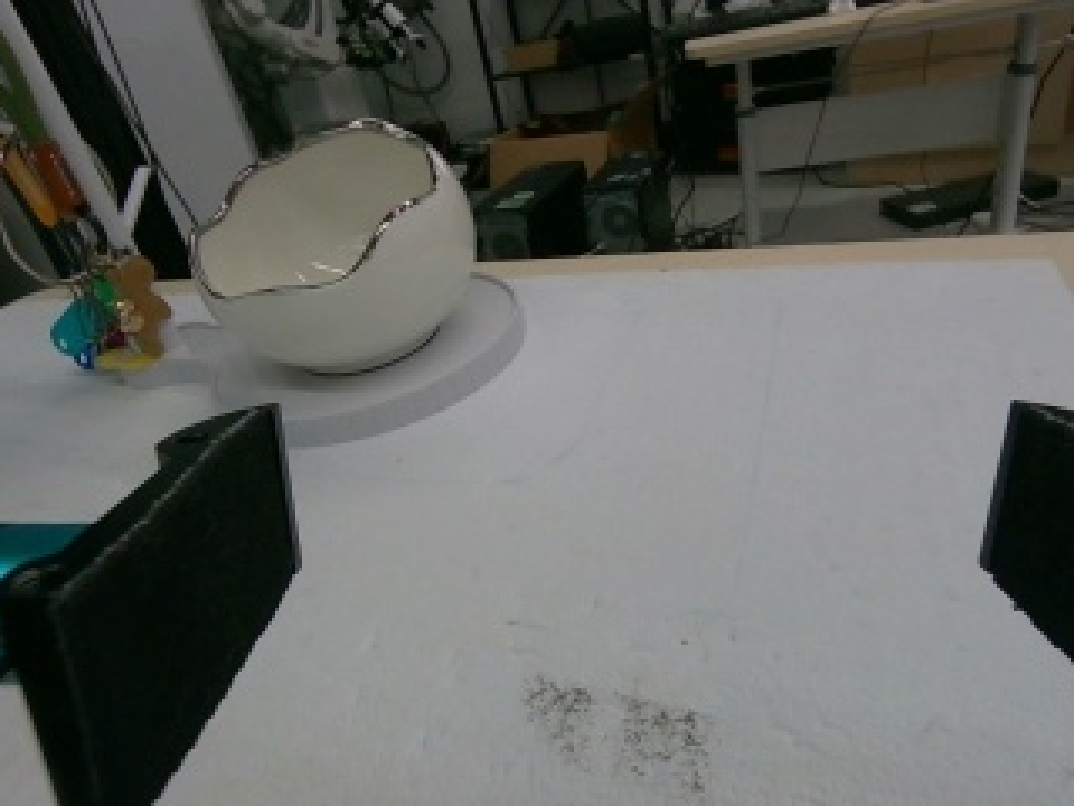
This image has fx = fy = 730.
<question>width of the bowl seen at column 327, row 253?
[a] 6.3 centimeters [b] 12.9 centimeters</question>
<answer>[b]</answer>
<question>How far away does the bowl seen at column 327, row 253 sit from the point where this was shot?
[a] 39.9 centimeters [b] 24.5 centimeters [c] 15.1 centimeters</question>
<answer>[a]</answer>
